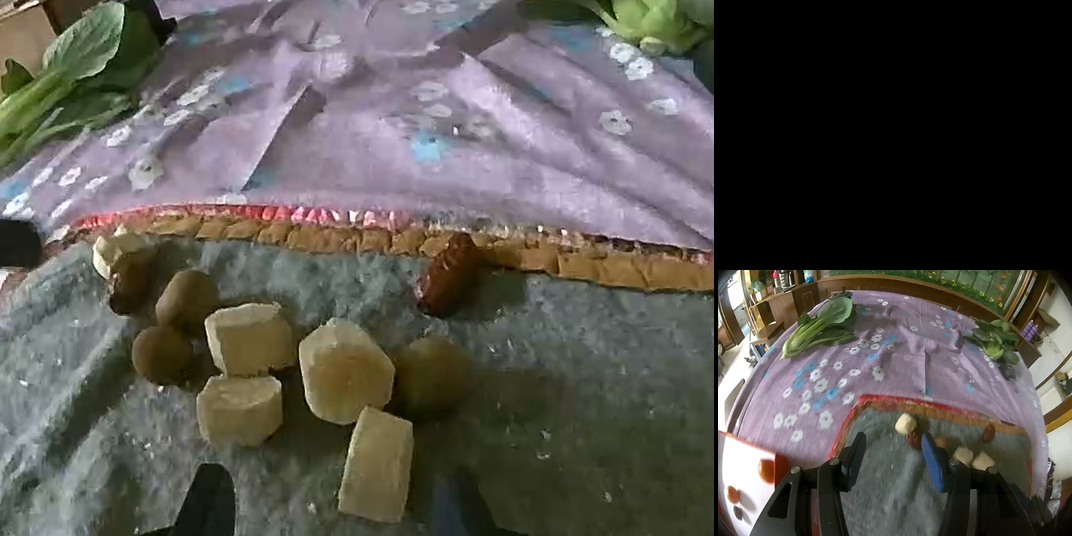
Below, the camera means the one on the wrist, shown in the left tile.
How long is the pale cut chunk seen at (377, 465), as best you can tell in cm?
In the real world, the longest dimension of the pale cut chunk seen at (377, 465) is about 2.9 centimetres.
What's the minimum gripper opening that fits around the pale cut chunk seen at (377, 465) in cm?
The real-world width of the pale cut chunk seen at (377, 465) is close to 1.7 centimetres.
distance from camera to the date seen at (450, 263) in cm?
From the lens, the date seen at (450, 263) is about 20.3 centimetres away.
